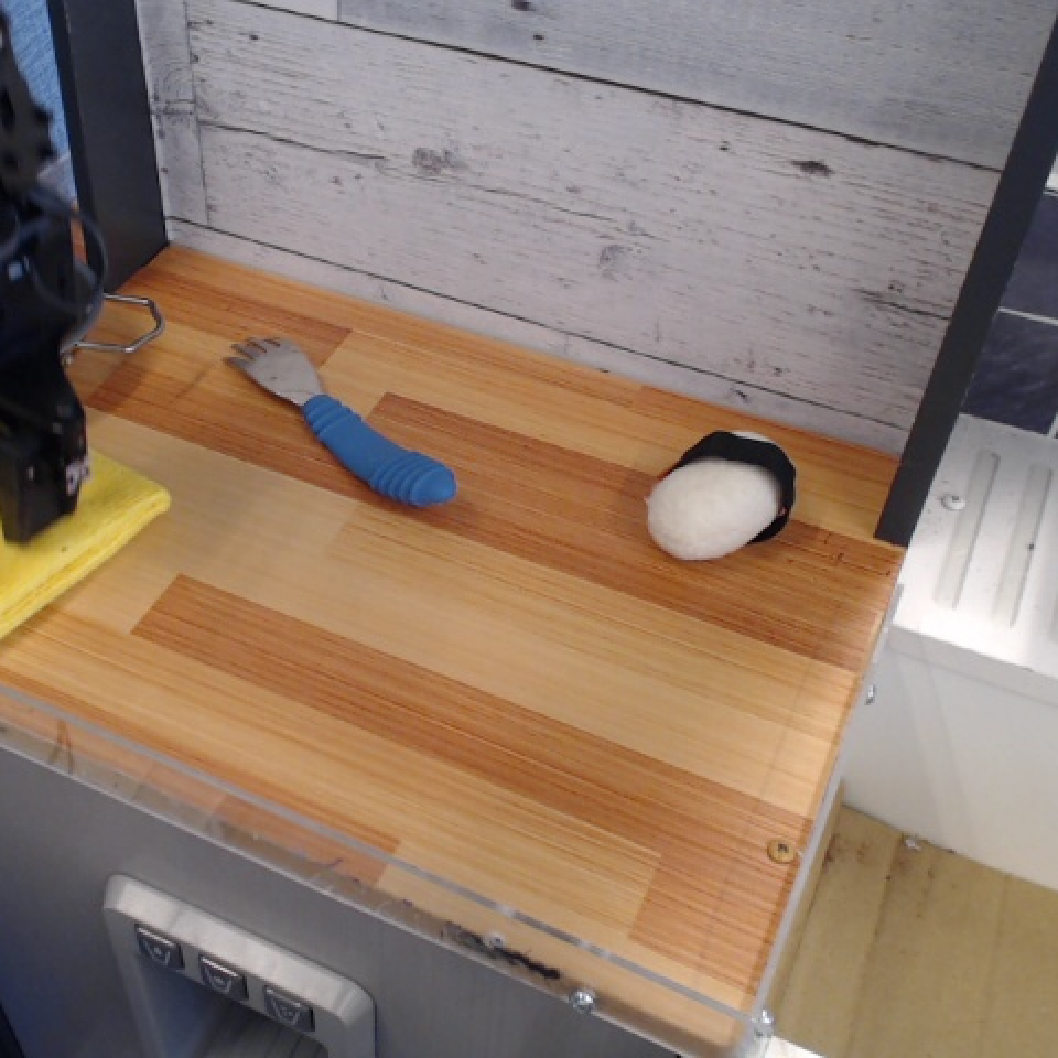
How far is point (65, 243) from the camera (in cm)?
42.0
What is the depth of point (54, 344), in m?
0.433
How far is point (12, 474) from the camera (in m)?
0.426
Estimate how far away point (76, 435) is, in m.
0.434
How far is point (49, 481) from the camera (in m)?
0.436
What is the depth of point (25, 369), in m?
0.424
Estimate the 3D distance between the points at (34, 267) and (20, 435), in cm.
5.2
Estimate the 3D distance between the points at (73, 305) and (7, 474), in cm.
6.0
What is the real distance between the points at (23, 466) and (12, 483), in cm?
1.1
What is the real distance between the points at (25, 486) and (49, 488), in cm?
2.5
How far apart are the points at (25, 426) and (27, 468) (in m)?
0.013
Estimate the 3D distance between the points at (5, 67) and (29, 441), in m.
0.115
